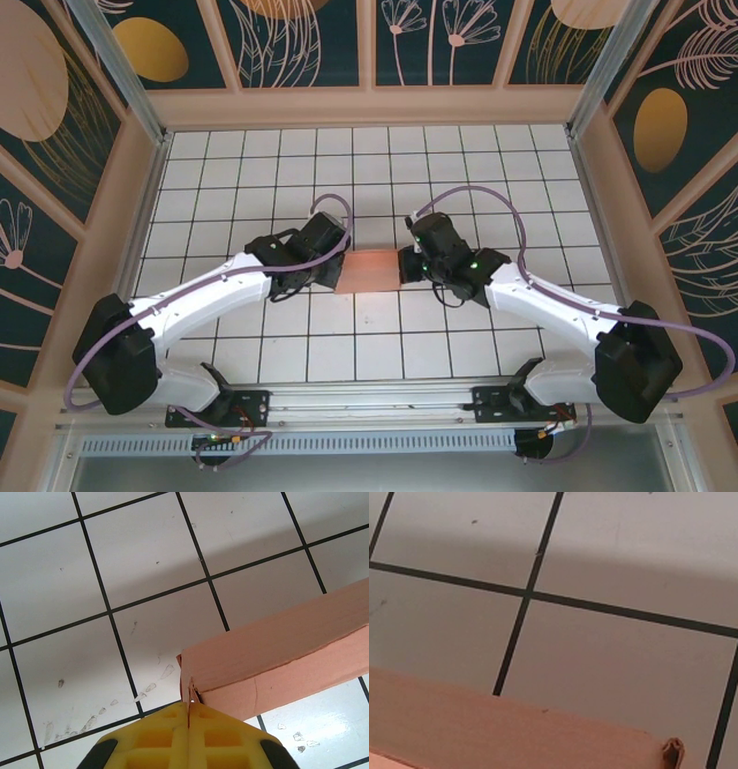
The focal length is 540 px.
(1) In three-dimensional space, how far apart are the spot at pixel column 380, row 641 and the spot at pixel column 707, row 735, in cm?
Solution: About 16.8 cm.
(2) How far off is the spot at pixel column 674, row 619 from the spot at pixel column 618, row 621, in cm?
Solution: About 2.4 cm.
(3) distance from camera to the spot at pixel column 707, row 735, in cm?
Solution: About 20.3 cm.
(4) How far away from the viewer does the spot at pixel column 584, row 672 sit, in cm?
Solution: About 23.2 cm.
